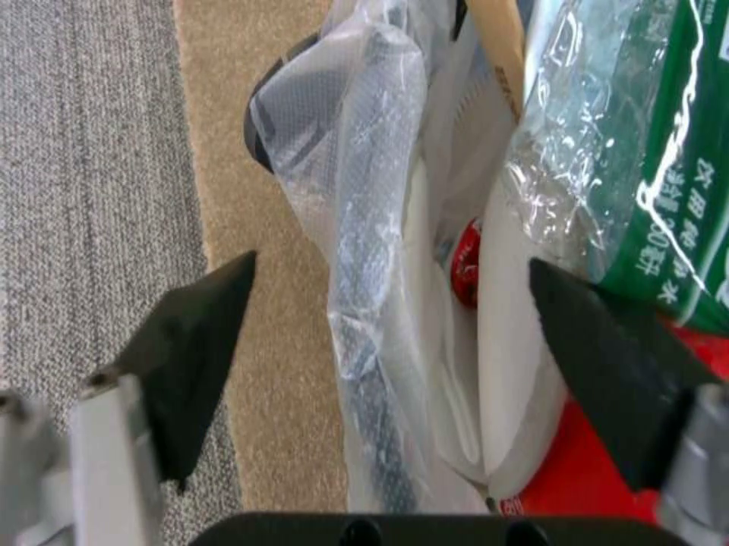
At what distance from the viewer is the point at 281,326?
0.35m

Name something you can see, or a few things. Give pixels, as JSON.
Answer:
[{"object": "crinkly clear plastic liner", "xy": [373, 251]}, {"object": "green printed packet", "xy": [668, 189]}]

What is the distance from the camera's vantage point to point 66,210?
35.5cm

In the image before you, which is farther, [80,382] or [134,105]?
[134,105]

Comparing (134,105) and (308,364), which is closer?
(308,364)

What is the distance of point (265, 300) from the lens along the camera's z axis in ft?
1.16

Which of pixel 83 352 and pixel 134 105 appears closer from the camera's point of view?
pixel 83 352

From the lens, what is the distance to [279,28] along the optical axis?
0.41 m

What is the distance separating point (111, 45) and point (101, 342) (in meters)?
0.24

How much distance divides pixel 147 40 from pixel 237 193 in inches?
6.96

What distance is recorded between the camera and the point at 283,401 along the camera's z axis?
33.7cm

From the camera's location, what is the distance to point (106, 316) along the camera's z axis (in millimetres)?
339

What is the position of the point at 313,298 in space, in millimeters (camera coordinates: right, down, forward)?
(-49, 16, 358)

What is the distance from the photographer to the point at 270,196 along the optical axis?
0.37m

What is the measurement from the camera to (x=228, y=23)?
1.348ft

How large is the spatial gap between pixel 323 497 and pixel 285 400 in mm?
73

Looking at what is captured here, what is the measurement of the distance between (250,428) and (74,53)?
357 millimetres

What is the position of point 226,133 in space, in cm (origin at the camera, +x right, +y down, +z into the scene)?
(-14.3, -11.1, 38.4)
